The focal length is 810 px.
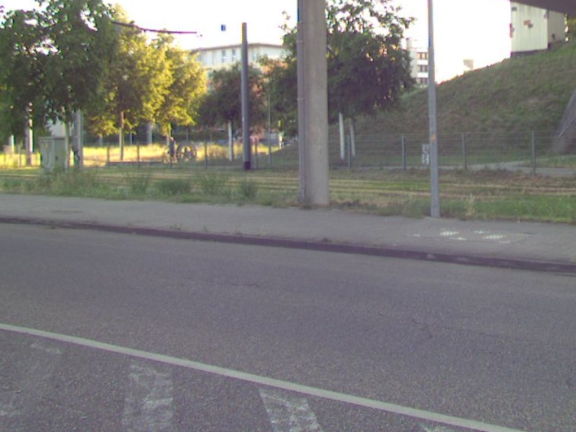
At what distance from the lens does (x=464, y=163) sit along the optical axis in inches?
1282

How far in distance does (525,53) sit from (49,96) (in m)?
30.4

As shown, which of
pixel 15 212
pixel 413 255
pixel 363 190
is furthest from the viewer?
pixel 363 190

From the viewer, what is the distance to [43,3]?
2348 centimetres

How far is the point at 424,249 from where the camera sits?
1108 cm

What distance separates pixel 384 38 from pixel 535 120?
9.86 metres

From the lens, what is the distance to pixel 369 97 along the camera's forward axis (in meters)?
33.7

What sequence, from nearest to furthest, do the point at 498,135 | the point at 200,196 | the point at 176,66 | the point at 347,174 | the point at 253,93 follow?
the point at 200,196
the point at 347,174
the point at 498,135
the point at 253,93
the point at 176,66

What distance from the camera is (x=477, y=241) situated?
1152cm

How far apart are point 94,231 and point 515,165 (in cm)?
2093

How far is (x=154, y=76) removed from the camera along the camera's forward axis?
54.3 meters

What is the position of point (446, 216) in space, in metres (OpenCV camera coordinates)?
(2.80, 0.00, 14.26)

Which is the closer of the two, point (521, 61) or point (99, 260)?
point (99, 260)

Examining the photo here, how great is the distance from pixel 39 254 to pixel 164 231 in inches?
104

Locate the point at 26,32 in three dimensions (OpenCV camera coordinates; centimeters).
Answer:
(-735, -505, 2291)

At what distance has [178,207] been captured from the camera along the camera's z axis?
58.6 feet

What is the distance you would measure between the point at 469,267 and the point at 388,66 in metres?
23.0

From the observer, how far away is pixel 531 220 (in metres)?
13.3

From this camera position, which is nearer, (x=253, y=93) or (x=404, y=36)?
(x=404, y=36)

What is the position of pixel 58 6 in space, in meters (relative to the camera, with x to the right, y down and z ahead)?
(-6.61, -5.88, 23.37)

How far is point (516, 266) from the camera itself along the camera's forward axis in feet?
32.5

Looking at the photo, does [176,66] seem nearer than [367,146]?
No

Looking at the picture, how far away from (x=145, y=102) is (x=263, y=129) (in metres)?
15.8
